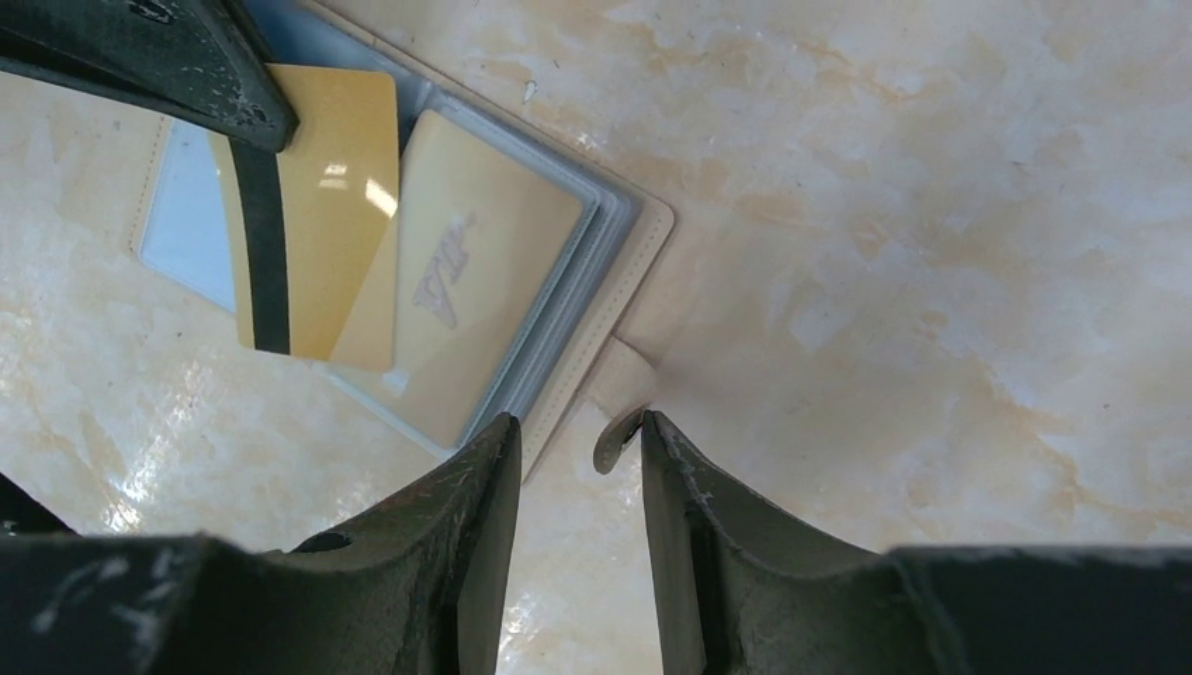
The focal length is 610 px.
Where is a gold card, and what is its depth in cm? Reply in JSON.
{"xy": [308, 196], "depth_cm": 17.1}
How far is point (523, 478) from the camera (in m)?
0.198
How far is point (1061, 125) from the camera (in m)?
0.151
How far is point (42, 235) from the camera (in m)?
0.216
